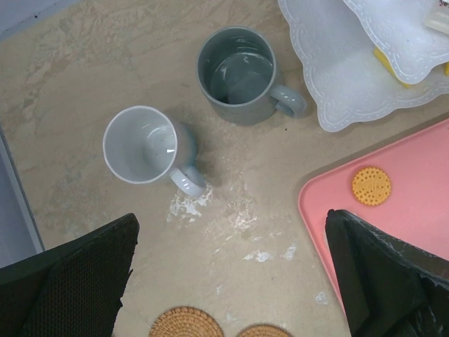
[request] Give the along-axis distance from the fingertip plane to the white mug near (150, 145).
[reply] 22.8 cm.
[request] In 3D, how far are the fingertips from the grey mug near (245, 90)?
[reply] 29.9 cm.
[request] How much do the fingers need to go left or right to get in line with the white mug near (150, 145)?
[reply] 13.3 cm to the left.
